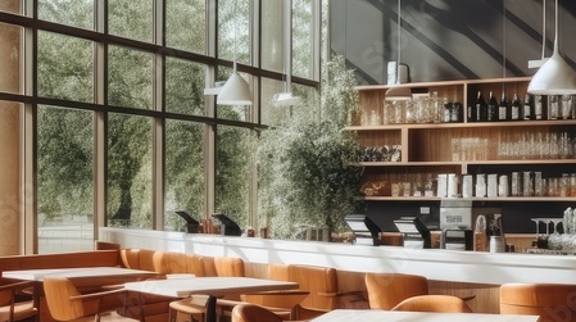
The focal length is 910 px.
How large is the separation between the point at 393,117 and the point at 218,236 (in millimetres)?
4624

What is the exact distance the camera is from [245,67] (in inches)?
476

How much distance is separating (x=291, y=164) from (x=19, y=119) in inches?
142

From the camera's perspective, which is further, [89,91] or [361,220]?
[89,91]

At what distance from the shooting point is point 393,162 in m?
12.4

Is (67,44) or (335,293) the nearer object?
(335,293)

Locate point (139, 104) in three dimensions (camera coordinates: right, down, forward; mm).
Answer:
(-1698, -640, 10369)

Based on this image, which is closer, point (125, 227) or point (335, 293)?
point (335, 293)

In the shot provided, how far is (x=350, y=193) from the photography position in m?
11.6

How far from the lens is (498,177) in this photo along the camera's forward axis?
464 inches

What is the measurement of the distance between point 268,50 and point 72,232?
4.36 m

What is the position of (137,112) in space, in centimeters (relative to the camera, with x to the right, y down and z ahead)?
(-170, -55, 1029)

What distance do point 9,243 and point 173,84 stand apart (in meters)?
3.11

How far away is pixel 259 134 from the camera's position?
488 inches

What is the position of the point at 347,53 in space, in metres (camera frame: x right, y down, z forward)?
(0.85, -1.56, 13.29)

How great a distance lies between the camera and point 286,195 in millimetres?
11315

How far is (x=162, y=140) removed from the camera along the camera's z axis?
1068cm

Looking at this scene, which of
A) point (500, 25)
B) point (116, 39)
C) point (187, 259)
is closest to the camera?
point (187, 259)

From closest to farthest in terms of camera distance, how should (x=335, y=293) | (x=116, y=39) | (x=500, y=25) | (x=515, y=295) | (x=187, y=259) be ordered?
(x=515, y=295)
(x=335, y=293)
(x=187, y=259)
(x=116, y=39)
(x=500, y=25)

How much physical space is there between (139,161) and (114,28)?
4.94ft

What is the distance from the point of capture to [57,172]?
9350 millimetres

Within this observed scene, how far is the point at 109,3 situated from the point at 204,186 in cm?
272

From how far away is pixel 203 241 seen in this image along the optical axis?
28.7 ft
